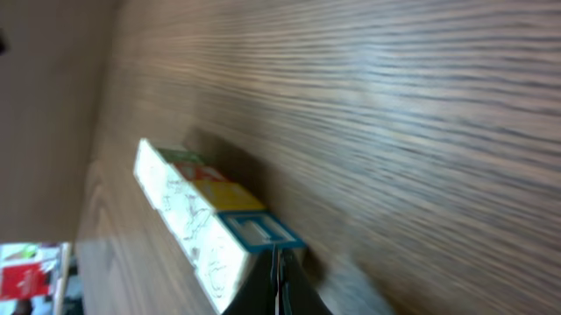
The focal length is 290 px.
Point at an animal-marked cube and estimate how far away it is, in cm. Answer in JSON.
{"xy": [242, 233], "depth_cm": 11.1}
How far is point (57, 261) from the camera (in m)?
1.46
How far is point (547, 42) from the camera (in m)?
0.07
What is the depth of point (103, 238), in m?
0.41
